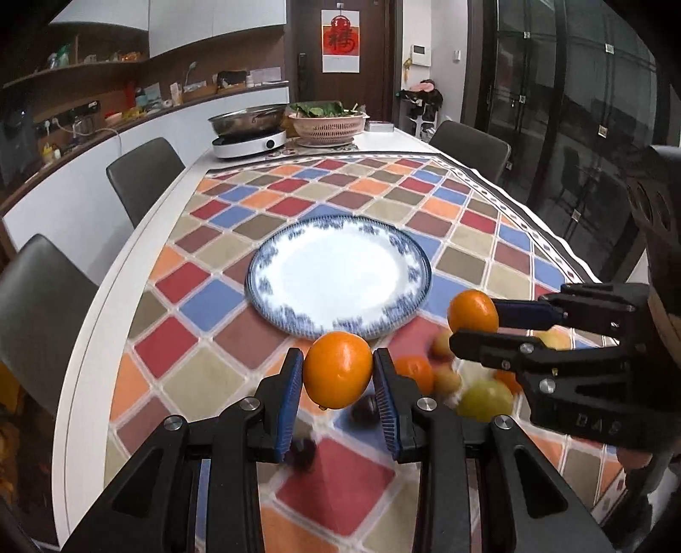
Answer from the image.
Q1. Could you estimate how far the point at (388, 329) is from the camera?
A1. 23.8cm.

Q2. Taking depth into account, what's the distance between the point at (363, 285) and the point at (449, 84)?
A2. 216.1cm.

Q3. In this picture, how far from the camera is the point at (280, 207)?
A3. 44.0cm.

Q4. What's the distance to the point at (449, 84) from the camera position?
A4. 145.2cm.

Q5. How far from the camera would you say the point at (500, 133) is?
A5. 130.9cm.

Q6. Is the point at (287, 91) or is the point at (147, 267) the farther one from the camera?
A6. The point at (287, 91).

Q7. How far does the point at (363, 285) lie from the point of view of this shot?
A7. 29.4cm.

